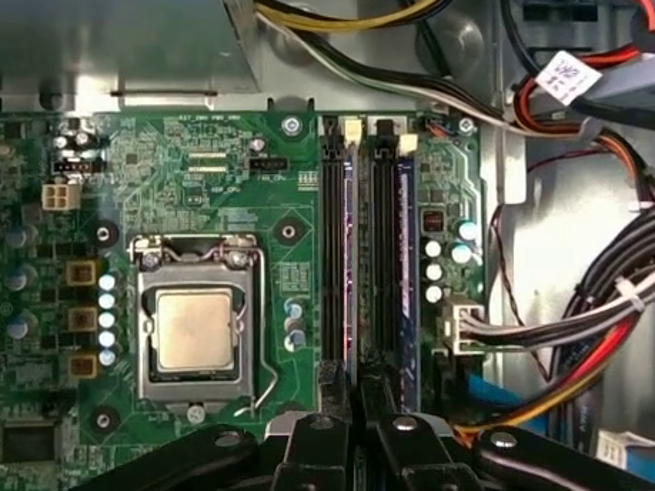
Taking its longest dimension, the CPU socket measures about 7 cm.
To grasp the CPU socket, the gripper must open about 5 cm.
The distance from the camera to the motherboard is 23 cm.
